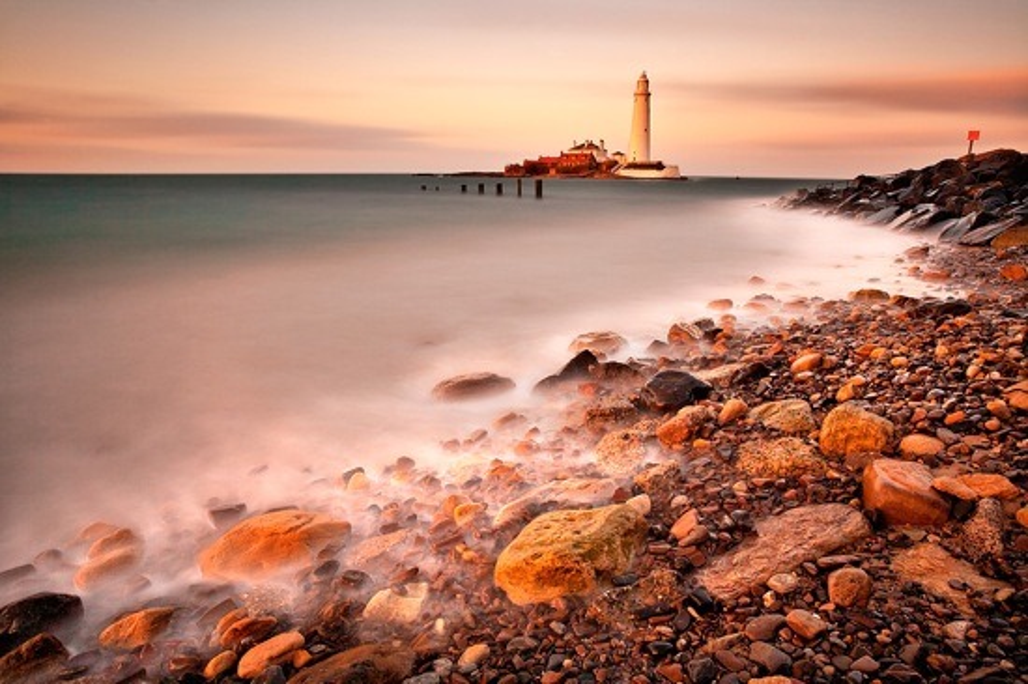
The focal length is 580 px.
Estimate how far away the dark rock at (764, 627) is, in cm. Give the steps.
Endpoints: (745, 626), (782, 626)
Real span ≈ 13.9 cm
Apparent span = 782 − 745 = 37 px
Distance from the camera = focal length × real span / apparent span = 580 × 13.9 / 37 = 217.9 cm
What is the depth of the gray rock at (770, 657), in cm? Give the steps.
Endpoints: (750, 644), (788, 668)
Real span ≈ 15.4 cm
Apparent span = √((788 − 750)² + (668 − 644)²) = 45 px
Distance from the camera = focal length × real span / apparent span = 580 × 15.4 / 45 = 198.5 cm
